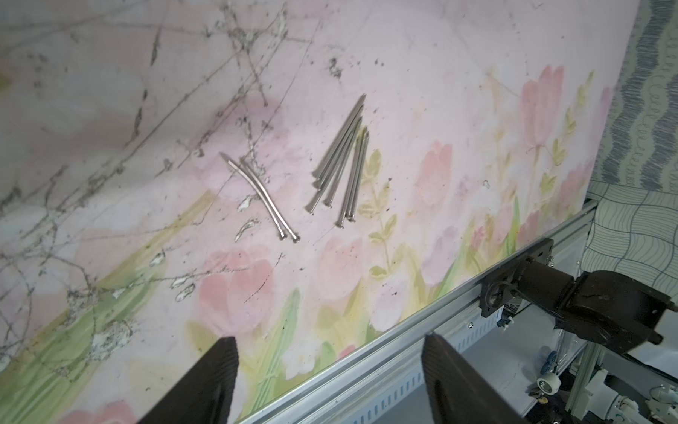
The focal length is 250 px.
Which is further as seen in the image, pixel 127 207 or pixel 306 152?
pixel 306 152

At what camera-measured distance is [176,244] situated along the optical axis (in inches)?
6.41

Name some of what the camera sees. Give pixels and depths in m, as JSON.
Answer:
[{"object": "desktop", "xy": [462, 66], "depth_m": 0.253}]

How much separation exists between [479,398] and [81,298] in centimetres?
20.3

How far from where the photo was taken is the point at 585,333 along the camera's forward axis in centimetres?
34.8

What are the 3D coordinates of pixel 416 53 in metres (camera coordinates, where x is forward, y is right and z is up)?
(0.220, 0.066, 0.129)

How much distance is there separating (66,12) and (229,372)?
0.166m

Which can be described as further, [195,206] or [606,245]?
[606,245]

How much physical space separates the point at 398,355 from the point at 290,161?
11.15 inches

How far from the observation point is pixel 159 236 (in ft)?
0.514

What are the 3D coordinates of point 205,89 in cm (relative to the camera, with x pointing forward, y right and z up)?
(14.8, -8.0, 6.9)

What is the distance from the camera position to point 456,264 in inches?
13.85

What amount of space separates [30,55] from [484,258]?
0.473 m

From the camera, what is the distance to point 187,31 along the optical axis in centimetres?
13.5

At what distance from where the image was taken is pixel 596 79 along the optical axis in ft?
1.357

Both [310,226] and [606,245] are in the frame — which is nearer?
[310,226]

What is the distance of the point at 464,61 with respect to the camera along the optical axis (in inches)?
9.96

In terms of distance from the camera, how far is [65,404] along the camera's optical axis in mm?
156
